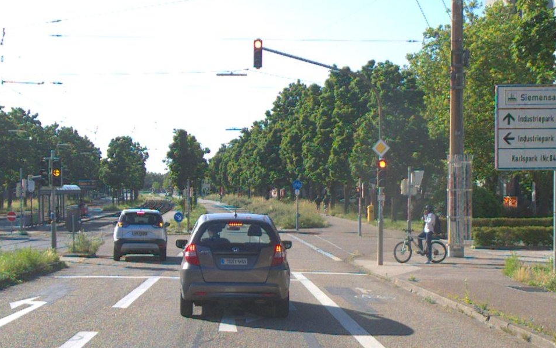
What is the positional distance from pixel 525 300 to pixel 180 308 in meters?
6.06

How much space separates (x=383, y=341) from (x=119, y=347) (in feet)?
10.8

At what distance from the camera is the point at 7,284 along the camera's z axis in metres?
19.3

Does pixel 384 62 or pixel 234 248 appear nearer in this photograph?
pixel 234 248

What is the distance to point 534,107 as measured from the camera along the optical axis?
2101 centimetres

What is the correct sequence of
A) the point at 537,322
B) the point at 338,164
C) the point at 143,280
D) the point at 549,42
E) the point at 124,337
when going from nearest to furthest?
the point at 124,337 < the point at 537,322 < the point at 143,280 < the point at 549,42 < the point at 338,164

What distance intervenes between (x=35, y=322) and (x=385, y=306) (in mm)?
6100

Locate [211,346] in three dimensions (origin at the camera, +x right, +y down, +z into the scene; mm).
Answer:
(-761, 1893, 10735)

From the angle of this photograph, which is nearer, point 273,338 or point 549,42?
point 273,338

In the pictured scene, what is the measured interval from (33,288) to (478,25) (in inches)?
2178

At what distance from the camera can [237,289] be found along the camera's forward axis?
13.7 meters

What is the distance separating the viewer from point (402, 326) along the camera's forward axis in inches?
526

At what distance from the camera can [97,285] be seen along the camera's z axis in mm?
19517

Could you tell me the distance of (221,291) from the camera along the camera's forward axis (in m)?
13.6

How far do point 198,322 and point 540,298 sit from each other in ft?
22.7

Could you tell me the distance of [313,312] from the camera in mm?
14954

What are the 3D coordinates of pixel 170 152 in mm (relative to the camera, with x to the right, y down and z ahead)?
(-7753, -1446, 67474)

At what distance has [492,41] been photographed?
65366mm

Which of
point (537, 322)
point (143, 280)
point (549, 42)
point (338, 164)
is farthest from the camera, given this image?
point (338, 164)

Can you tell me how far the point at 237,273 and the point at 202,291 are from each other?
0.57 metres

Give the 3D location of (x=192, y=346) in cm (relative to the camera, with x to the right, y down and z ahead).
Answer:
(-99, 190, 1074)

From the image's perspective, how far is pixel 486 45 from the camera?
64563 millimetres
